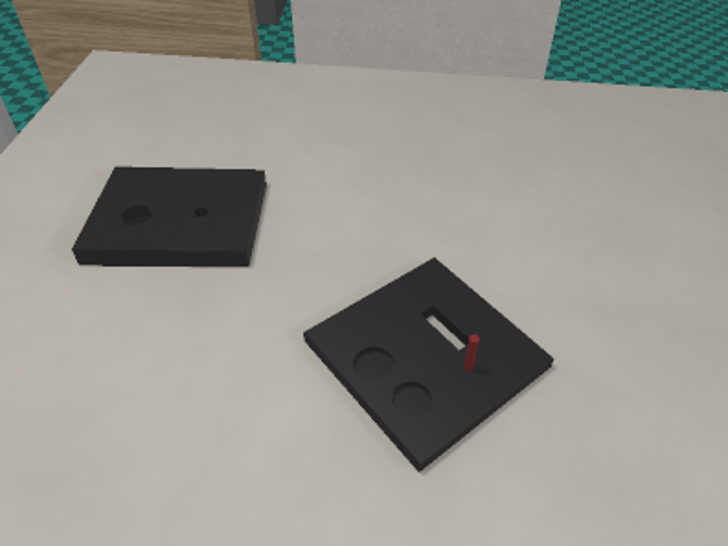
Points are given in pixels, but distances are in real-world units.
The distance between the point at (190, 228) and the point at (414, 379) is 18 centimeters.
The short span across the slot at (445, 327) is 1 centimeter.
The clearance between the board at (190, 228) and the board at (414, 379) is 7 centimeters.
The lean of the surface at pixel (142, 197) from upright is 88°.
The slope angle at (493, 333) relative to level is 0°.
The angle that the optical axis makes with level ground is 46°.
